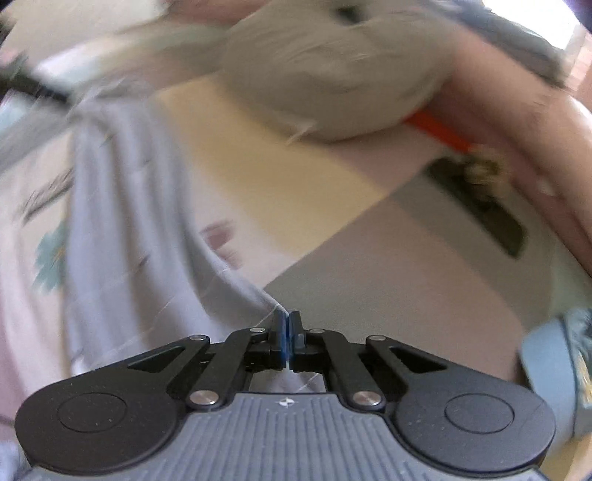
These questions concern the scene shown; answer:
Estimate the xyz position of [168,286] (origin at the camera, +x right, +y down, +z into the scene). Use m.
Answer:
(-0.083, 0.022, 0.178)

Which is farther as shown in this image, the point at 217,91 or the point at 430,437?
the point at 217,91

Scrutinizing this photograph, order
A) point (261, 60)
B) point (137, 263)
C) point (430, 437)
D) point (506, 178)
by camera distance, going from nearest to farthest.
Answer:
1. point (430, 437)
2. point (137, 263)
3. point (506, 178)
4. point (261, 60)

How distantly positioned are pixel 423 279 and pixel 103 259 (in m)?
0.259

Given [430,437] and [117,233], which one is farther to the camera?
[117,233]

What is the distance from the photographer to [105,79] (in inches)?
13.70

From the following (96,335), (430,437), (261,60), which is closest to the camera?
(430,437)

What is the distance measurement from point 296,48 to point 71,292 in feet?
1.125

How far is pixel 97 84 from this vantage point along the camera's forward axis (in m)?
0.336

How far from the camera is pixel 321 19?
0.889 ft

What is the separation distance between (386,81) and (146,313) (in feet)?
1.027

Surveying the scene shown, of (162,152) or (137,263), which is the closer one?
(137,263)

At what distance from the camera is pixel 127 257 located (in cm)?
18.5

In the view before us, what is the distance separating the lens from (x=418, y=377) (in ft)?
0.202

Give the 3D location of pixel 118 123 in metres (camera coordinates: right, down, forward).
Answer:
(-0.216, -0.167, 0.272)

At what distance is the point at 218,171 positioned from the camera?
0.805 ft

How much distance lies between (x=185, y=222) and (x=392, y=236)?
17.4 centimetres

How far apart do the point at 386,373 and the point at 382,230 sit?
0.583 ft

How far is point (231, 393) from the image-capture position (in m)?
0.061

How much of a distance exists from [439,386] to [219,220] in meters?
0.194

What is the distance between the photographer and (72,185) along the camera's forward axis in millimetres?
214

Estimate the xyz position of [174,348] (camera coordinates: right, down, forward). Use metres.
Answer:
(-0.038, 0.031, 0.082)

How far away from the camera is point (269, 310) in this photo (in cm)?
16.7
